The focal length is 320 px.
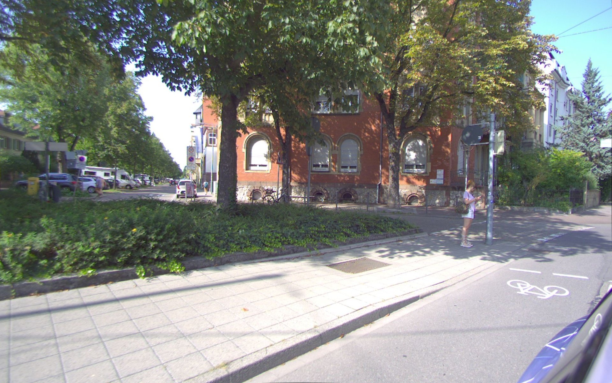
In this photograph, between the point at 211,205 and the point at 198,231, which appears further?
the point at 211,205

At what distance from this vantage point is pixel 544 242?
9039mm

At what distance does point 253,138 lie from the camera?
2274 cm

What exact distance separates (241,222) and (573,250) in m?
8.28

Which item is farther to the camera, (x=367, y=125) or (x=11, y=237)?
(x=367, y=125)

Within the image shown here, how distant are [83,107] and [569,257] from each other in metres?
43.4

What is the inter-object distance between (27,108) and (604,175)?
180 feet

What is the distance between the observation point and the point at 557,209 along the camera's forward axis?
59.5ft

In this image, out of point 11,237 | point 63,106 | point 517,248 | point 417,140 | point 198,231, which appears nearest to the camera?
point 11,237

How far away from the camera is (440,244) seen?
8249 millimetres

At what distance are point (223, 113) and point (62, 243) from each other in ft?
15.8

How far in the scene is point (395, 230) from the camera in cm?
867

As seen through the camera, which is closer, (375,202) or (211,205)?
(211,205)

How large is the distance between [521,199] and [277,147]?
16.0 meters

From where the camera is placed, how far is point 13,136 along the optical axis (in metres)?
41.5

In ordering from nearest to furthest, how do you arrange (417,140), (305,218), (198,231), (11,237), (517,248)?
(11,237), (198,231), (305,218), (517,248), (417,140)

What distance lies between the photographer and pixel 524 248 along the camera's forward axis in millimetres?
8299

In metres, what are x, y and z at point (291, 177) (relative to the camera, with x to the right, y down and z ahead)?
(-0.74, -0.70, 22.72)

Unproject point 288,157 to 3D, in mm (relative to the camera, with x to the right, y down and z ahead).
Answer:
(-846, -1803, 19461)

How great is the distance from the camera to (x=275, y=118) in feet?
28.2

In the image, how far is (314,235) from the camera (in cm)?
680

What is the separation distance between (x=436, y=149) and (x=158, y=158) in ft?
233

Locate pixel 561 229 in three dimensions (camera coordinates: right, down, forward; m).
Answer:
(9.45, 1.44, 11.50)
